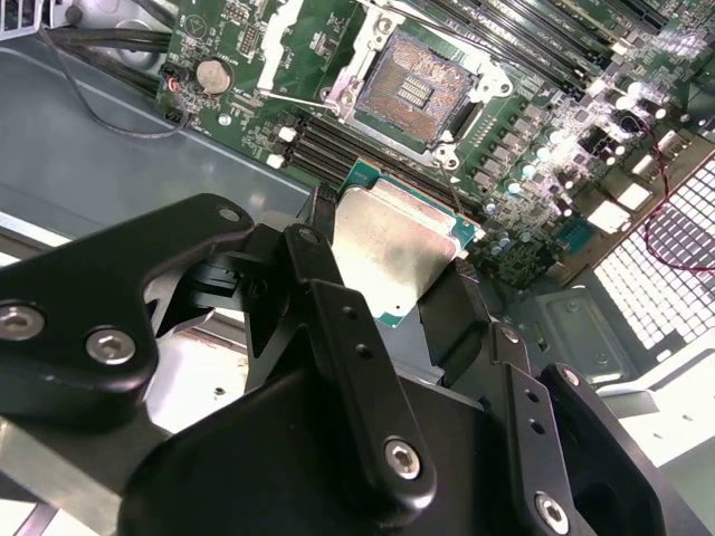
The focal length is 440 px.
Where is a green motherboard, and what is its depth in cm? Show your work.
Location: (525, 112)
Edges: (221, 144), (687, 144)
Size in pixels = 687 - 221 = 466 px
Physical size ≈ 29.6 cm
Depth = focal length × physical size / size in pixels = 440 × 29.6 / 466 = 27.9 cm
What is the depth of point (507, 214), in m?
0.321
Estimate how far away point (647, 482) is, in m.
0.087
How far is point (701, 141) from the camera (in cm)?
26.3
